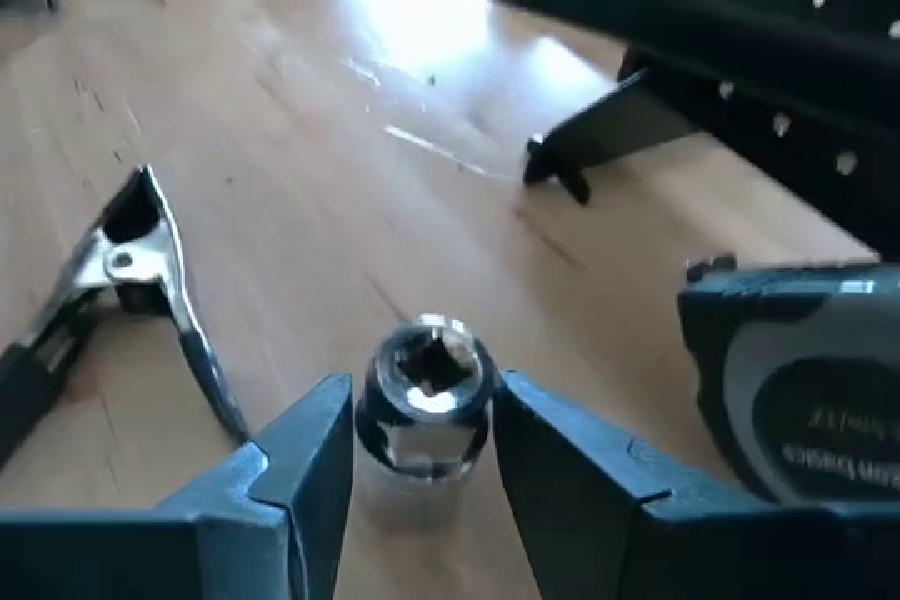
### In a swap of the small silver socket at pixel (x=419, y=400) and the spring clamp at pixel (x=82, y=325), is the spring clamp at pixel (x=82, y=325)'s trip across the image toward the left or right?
right

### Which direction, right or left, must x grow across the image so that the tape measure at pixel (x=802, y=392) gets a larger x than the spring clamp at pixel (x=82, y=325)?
right

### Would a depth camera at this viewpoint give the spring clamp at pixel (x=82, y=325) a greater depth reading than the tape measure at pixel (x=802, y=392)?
yes

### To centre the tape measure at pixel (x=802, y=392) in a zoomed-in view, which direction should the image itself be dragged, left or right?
left

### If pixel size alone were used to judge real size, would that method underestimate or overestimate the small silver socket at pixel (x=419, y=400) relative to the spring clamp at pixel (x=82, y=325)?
overestimate

